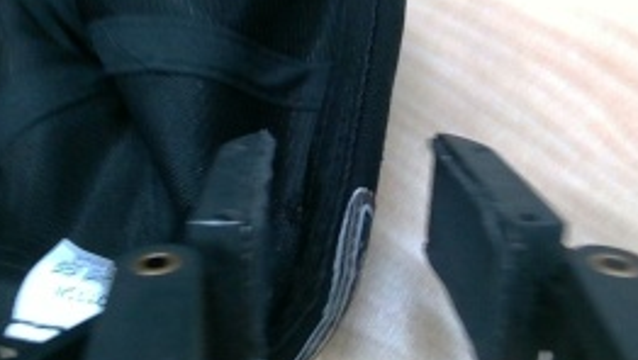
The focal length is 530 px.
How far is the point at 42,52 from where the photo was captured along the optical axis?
15.9 cm

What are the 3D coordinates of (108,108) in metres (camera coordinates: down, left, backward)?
(-0.021, 0.063, -0.154)

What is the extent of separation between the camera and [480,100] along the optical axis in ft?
0.521

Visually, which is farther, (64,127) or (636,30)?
(636,30)

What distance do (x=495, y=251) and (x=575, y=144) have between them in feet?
0.295

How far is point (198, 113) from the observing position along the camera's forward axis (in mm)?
126

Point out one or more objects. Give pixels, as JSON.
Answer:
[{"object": "white label", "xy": [64, 285]}]

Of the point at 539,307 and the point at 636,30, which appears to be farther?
the point at 636,30

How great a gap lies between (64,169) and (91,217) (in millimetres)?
15

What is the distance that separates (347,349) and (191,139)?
0.063 meters

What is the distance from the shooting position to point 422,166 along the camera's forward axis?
151 mm

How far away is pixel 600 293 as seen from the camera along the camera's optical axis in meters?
0.065

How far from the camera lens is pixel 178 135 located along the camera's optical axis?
0.126m

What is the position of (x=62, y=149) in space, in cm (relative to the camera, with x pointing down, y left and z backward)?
(-0.8, 7.0, -14.2)

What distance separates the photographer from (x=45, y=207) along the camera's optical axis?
0.448ft

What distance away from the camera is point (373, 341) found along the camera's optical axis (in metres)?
0.132
